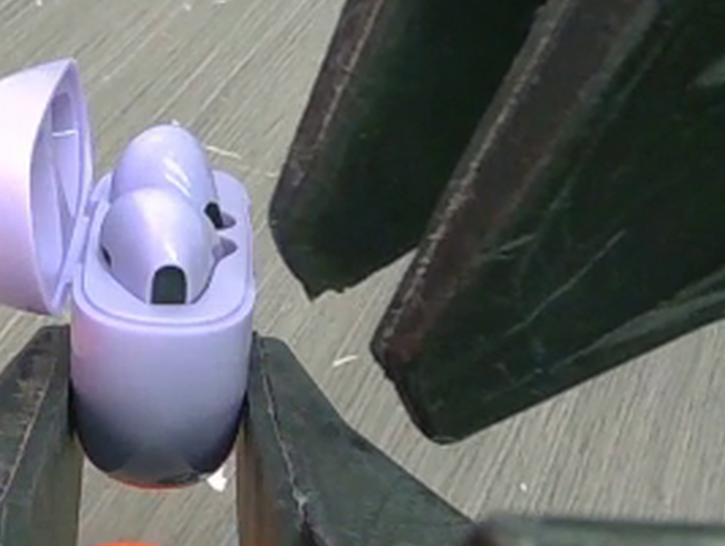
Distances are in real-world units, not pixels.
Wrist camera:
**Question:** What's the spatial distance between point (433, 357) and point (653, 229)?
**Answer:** 20 mm

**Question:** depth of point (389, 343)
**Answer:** 95 mm

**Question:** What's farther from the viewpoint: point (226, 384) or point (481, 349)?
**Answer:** point (226, 384)

